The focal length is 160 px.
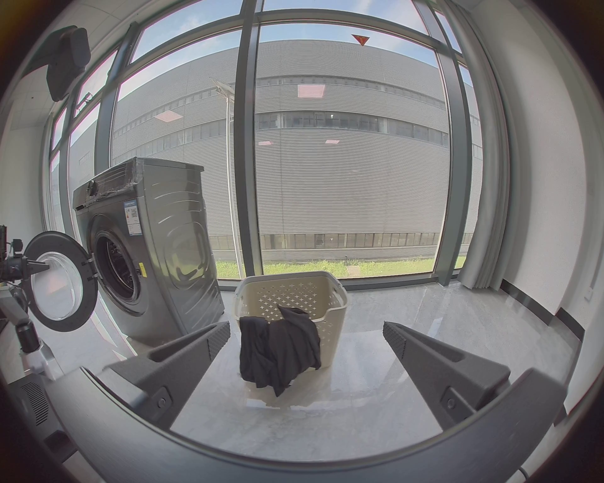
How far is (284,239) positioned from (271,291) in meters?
0.47

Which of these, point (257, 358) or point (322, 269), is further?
point (322, 269)

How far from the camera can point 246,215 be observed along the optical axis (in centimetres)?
89.1

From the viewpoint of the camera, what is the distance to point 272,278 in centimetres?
68.1

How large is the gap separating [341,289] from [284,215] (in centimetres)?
63.8

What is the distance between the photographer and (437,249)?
1.14m

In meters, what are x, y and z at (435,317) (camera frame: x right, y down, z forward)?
(0.826, 0.475, 0.782)

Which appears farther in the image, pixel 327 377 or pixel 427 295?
pixel 427 295

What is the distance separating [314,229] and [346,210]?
0.25 m

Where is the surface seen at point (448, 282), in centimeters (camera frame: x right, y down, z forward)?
(122.6, 35.0, 105.8)

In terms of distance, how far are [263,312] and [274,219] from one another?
58.1 cm

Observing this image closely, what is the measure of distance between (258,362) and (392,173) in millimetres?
1231

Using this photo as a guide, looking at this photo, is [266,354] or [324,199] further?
[324,199]

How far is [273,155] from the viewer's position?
91.7cm

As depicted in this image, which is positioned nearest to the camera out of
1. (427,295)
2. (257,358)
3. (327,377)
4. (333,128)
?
(257,358)

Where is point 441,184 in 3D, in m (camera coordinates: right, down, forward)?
(1.060, -0.431, 0.974)

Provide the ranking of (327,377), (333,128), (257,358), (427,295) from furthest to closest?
(427,295)
(333,128)
(327,377)
(257,358)

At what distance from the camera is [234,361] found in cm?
60.8

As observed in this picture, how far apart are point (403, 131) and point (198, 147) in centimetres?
136.2

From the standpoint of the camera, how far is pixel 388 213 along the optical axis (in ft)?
3.44

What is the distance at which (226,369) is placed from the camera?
56.0 centimetres

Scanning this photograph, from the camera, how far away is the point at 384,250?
1138 mm

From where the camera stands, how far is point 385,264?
1177 millimetres
